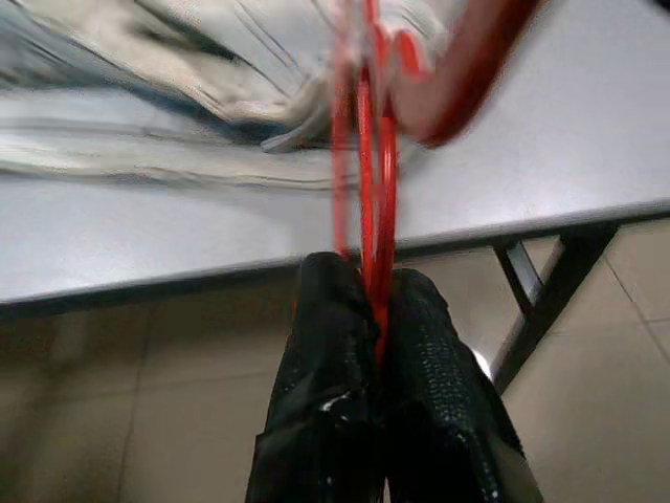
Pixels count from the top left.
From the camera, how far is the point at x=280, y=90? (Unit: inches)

roughly 9.2 in

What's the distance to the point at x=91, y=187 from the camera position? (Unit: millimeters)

roughly 251 mm

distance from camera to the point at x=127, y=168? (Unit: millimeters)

roughly 252 mm

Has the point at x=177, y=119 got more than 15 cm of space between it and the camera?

yes

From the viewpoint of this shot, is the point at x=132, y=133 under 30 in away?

yes

